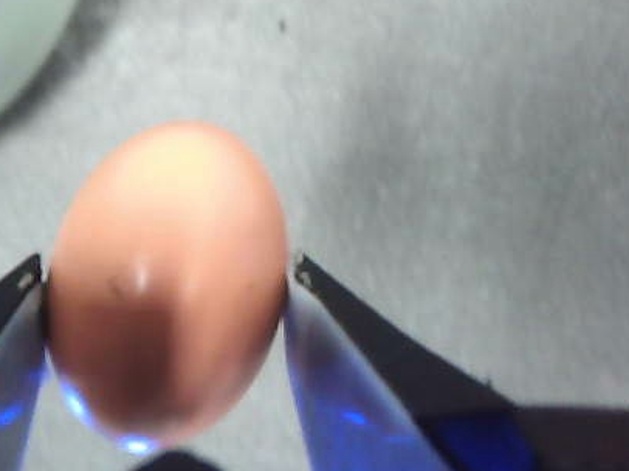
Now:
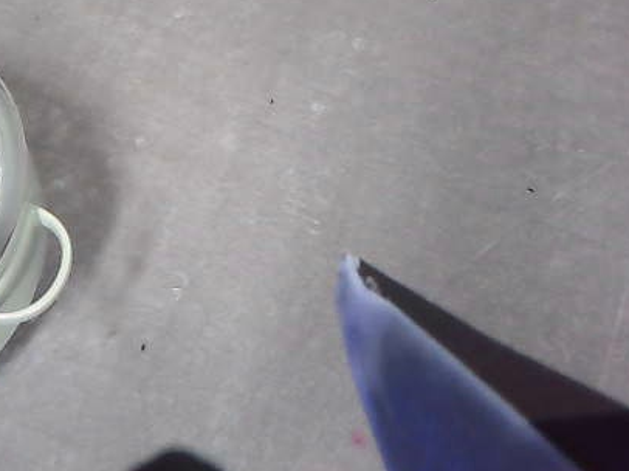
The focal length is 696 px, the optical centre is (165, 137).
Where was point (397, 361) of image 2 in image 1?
on the gripper
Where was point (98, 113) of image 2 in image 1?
out of view
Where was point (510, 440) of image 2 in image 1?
on the gripper
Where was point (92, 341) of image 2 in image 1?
[200, 27]
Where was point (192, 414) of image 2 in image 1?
[376, 106]
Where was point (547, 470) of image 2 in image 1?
on the gripper
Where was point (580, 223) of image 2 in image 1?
out of view
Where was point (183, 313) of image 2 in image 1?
out of view
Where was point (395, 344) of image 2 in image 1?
on the gripper
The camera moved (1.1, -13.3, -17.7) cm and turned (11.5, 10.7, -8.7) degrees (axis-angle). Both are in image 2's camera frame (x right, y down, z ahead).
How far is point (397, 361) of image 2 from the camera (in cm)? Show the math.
Same point in image 1: it moves with the camera, so can't triangulate
Depth by eye ~ 10.5 cm
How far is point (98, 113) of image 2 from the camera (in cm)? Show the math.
Same point in image 1: out of view, so can't triangulate
Depth by eye ~ 58.5 cm
